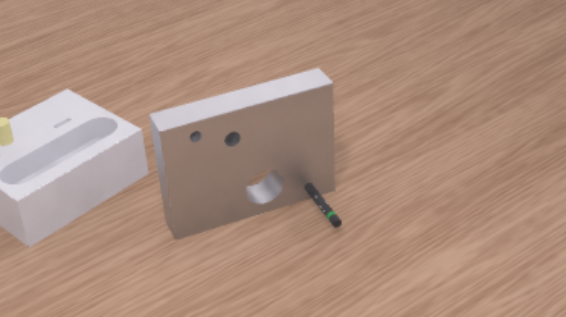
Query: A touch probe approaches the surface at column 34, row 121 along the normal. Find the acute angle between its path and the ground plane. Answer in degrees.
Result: 90°.
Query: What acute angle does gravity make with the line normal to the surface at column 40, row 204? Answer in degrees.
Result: 90°.
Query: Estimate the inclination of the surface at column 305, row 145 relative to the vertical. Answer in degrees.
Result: 0°.
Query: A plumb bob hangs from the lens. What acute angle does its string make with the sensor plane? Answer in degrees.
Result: 36°.
